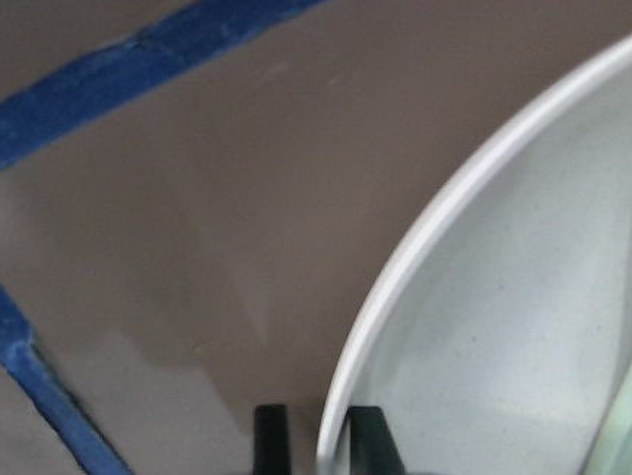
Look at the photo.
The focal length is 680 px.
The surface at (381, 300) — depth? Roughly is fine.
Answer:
roughly 15 cm
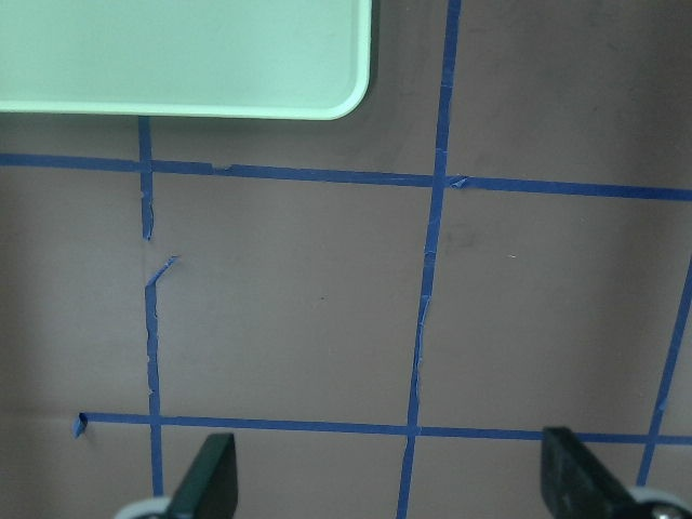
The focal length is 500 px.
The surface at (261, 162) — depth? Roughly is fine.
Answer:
roughly 41 cm
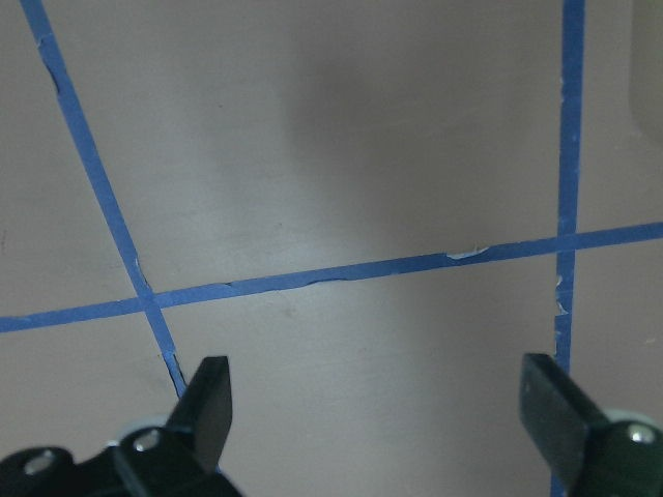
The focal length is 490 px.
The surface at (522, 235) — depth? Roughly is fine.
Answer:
roughly 26 cm
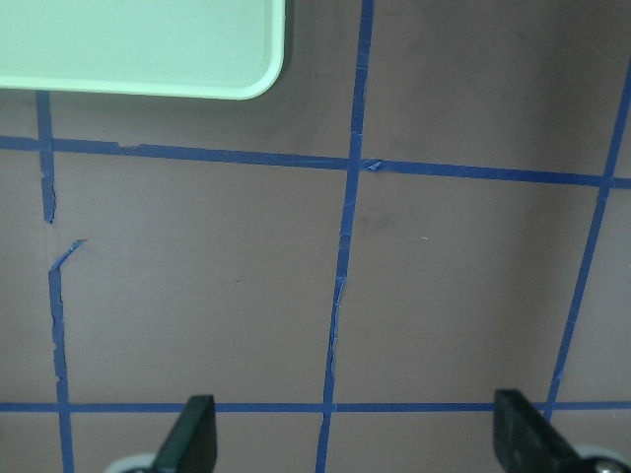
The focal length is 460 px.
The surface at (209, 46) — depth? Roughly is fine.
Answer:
roughly 34 cm
